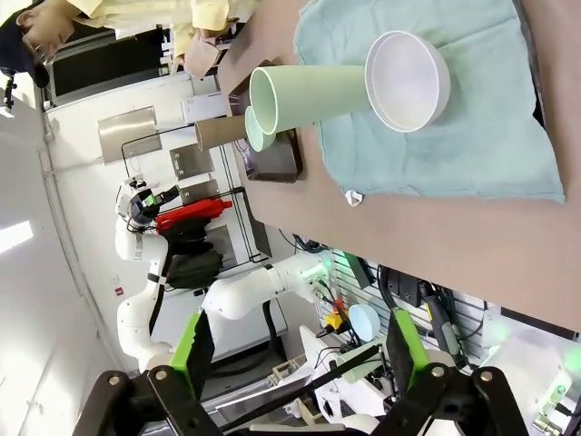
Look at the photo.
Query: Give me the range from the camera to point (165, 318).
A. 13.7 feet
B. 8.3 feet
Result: A
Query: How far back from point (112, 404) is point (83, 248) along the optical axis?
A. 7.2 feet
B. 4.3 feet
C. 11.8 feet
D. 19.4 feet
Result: C
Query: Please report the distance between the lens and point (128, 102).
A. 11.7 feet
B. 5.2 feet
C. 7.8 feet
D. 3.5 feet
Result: A
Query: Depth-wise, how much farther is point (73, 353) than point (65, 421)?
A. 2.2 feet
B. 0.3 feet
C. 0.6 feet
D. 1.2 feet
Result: A
